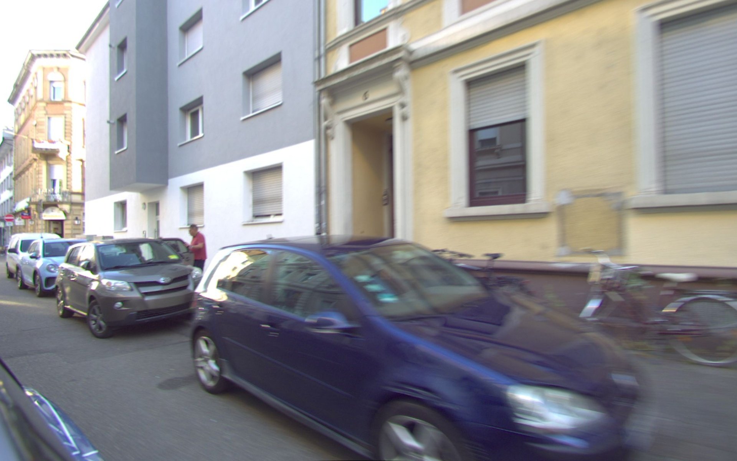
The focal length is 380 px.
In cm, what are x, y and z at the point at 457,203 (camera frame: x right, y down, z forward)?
(151, -40, 609)

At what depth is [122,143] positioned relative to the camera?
14.2 metres

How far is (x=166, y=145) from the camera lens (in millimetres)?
13511

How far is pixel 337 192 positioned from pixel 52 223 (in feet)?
115

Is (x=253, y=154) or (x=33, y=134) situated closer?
(x=253, y=154)

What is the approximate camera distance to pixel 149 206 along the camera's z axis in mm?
14935

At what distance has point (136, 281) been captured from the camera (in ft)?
19.6

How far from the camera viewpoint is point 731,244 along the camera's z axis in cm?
402

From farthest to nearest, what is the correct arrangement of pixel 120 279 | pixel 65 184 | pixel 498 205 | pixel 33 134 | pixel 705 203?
pixel 33 134 → pixel 65 184 → pixel 120 279 → pixel 498 205 → pixel 705 203

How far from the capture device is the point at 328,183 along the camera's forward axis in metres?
8.11

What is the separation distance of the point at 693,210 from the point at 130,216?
17977 millimetres

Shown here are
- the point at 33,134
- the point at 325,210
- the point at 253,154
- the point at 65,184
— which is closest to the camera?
the point at 325,210

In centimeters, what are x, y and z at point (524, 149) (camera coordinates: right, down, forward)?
(447, -214, 1060)

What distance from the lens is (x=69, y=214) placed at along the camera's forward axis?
31.5 metres

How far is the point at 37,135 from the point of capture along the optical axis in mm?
33062

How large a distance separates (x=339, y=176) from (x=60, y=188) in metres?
34.6

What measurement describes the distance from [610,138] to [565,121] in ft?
1.95

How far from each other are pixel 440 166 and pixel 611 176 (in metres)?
2.43

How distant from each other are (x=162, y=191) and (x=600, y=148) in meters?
13.7

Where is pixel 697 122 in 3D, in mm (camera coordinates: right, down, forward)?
(3797, -1179, 4345)

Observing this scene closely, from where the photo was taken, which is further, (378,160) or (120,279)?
(378,160)

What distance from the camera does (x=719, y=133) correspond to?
421 cm

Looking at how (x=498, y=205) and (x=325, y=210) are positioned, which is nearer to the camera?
(x=498, y=205)
